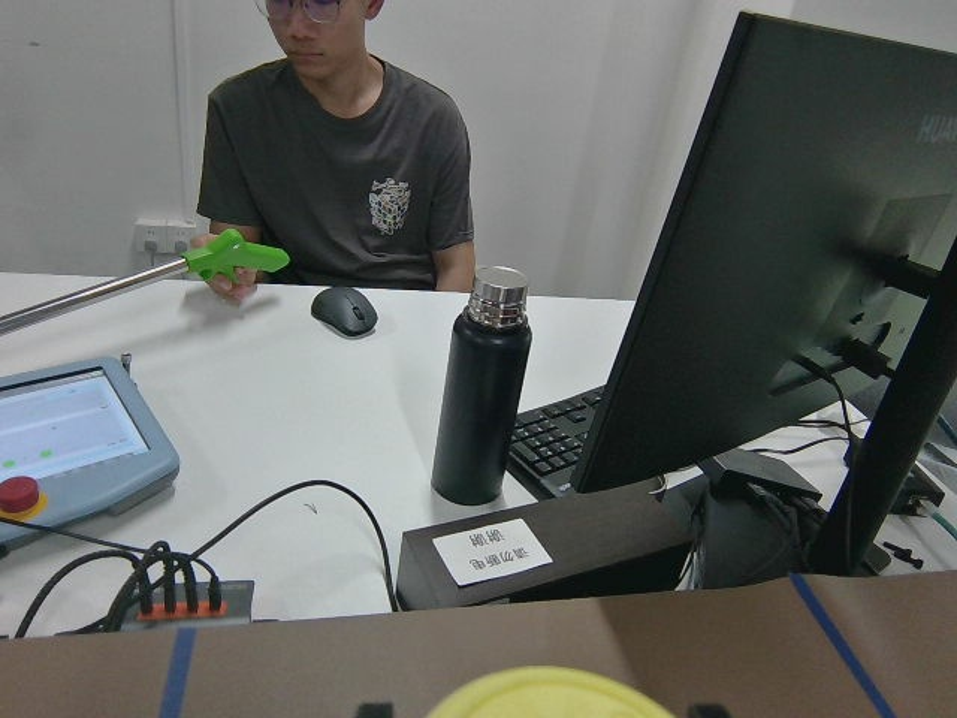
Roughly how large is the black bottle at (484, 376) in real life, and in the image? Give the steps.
True span ≈ 22.7 cm
Opposite edges: (464, 502), (503, 268)
Span in pixels = sqrt((503 - 464)^2 + (502 - 268)^2) = 237 px
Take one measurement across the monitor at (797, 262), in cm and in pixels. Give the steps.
True span ≈ 31.1 cm
Opposite edges: (732, 446), (878, 39)
Span in pixels = sqrt((878 - 732)^2 + (446 - 39)^2) = 432 px
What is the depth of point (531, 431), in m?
0.76
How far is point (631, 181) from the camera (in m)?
2.10
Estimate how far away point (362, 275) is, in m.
1.27
